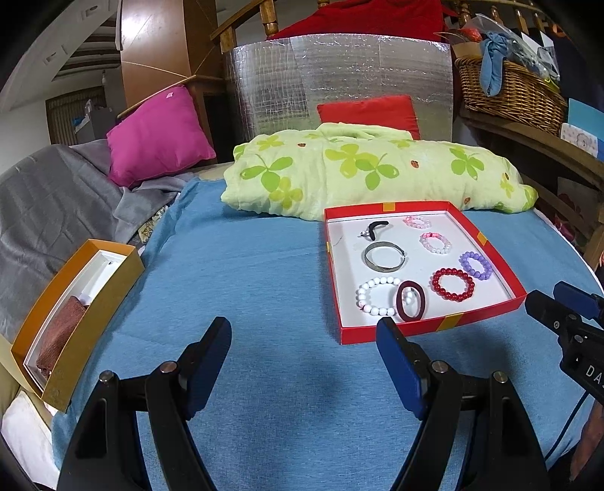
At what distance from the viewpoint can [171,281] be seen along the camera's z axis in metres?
0.36

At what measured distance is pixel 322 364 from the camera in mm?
222

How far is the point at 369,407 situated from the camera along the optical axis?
0.18m

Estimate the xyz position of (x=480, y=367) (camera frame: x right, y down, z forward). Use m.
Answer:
(0.193, 0.117, 0.173)

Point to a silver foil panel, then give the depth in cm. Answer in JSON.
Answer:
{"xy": [340, 79], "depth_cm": 76.0}

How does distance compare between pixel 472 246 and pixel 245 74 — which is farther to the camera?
pixel 245 74

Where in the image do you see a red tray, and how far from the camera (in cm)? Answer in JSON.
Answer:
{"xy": [487, 249], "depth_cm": 28.8}

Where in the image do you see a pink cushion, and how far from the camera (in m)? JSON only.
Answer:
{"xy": [159, 136], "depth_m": 0.577}

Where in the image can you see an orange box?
[76,310]

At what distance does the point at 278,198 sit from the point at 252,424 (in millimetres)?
384

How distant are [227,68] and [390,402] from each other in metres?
1.22

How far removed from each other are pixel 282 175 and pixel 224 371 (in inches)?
14.47

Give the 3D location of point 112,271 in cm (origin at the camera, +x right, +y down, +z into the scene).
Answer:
(-41.0, 2.6, 37.6)

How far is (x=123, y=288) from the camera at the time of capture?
1.122ft

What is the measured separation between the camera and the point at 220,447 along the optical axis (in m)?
0.16

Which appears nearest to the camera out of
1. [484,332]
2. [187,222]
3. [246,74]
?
[484,332]

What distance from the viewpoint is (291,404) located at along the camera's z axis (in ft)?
0.63

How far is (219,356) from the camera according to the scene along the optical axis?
92mm

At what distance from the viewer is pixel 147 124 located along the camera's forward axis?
56.8cm

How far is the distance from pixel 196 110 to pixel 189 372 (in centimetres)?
95.2

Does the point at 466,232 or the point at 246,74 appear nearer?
the point at 466,232
